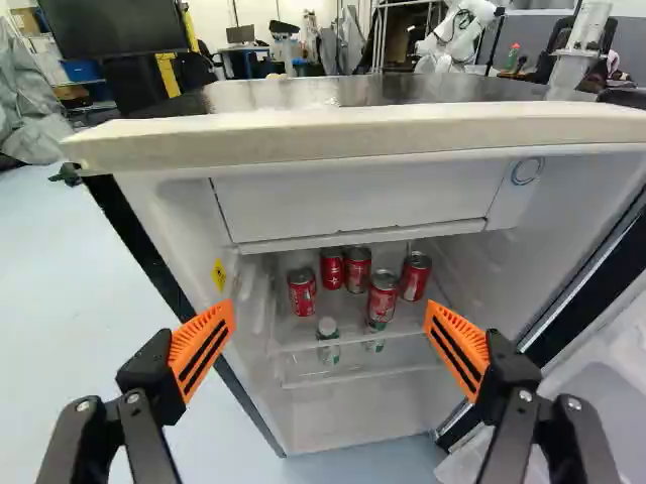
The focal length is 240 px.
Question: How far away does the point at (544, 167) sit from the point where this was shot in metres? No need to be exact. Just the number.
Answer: 0.28

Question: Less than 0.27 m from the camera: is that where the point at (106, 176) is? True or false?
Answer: True.

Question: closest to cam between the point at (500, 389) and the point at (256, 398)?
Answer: point at (500, 389)

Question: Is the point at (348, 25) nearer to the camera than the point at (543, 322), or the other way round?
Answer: point at (543, 322)

